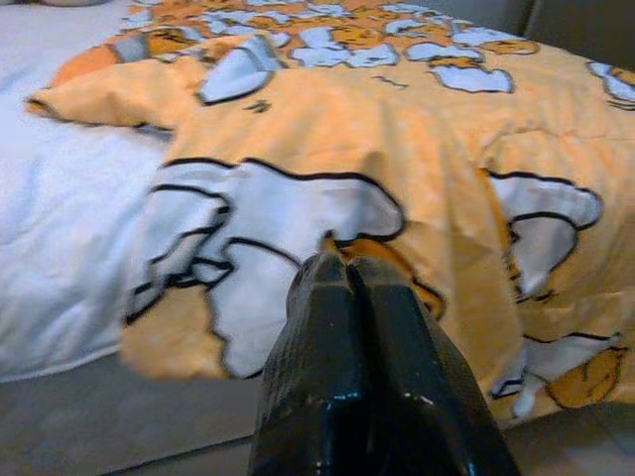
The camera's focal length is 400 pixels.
> What's the depth to the hanging blanket located at x=299, y=198?
Roughly 35.6 cm.
> What's the depth to the spot at x=44, y=277?
Roughly 33.8 cm.
> What's the depth to the spot at x=394, y=51?
Roughly 69.7 cm.
